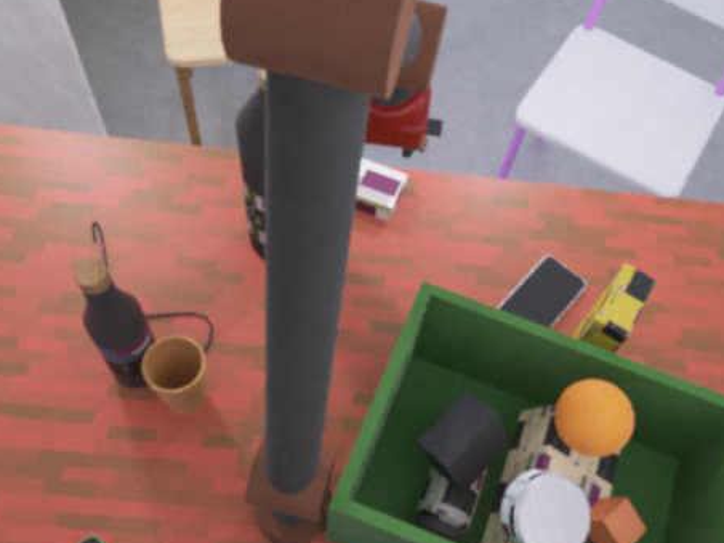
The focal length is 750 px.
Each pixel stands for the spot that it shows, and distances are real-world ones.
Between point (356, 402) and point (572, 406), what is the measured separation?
27.9cm

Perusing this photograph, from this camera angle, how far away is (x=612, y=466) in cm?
81.1

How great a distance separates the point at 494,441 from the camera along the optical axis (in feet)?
2.577

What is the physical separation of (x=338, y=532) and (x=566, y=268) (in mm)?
482

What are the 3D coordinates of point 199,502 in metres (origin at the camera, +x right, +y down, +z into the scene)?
(-0.182, 0.259, 0.845)

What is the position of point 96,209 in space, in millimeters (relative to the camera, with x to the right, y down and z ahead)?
(-356, -84, 1026)

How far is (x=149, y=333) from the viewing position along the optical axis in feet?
2.762

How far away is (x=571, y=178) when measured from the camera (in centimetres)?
230.3

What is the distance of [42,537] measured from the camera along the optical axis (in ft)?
2.684

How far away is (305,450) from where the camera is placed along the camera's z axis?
24.59 inches

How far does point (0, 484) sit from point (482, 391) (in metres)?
0.563

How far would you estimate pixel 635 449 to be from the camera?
0.902 m

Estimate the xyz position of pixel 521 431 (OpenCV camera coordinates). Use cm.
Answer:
(18.1, 18.1, 83.2)

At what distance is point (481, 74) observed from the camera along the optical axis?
2.495 m

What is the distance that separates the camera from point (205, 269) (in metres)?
0.991
